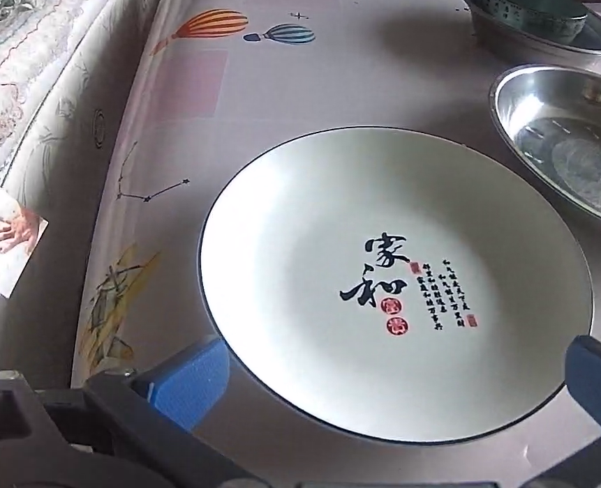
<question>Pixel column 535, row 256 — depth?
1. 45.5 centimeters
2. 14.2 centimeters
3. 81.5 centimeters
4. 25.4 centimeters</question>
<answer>4.</answer>
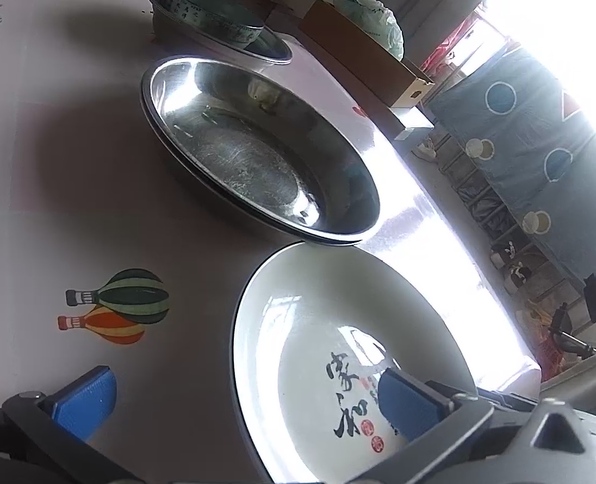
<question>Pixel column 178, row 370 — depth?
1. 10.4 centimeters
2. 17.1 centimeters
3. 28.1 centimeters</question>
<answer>2.</answer>
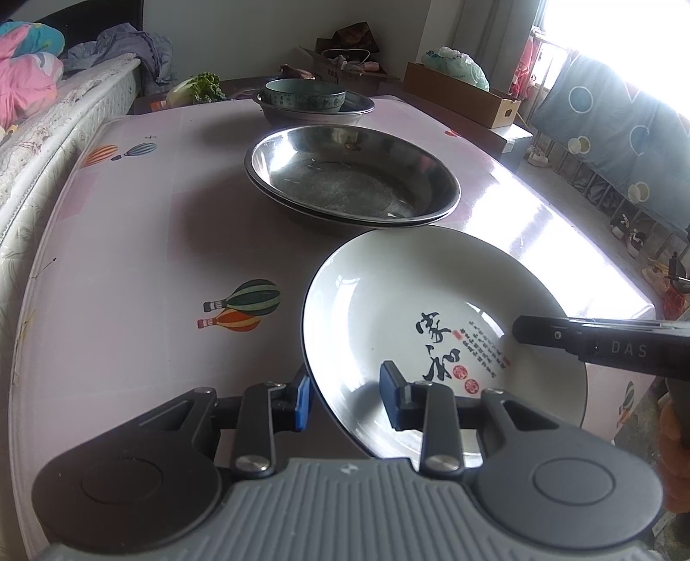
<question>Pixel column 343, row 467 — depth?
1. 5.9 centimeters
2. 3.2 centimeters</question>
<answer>1.</answer>
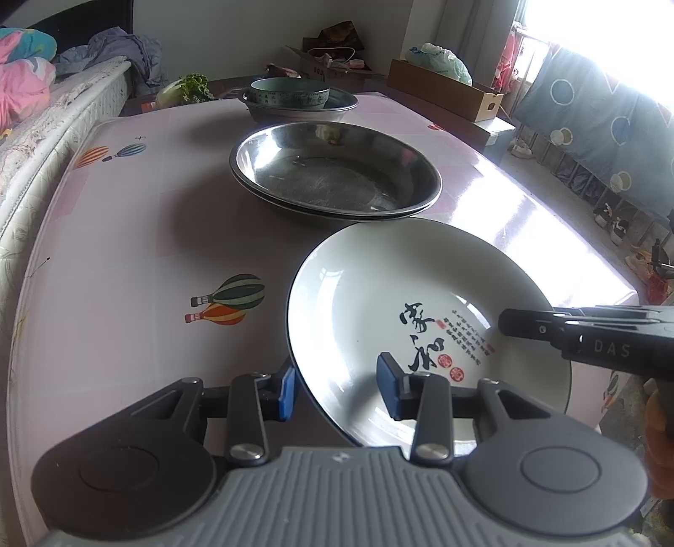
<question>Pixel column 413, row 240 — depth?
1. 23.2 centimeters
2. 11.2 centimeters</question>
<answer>1.</answer>
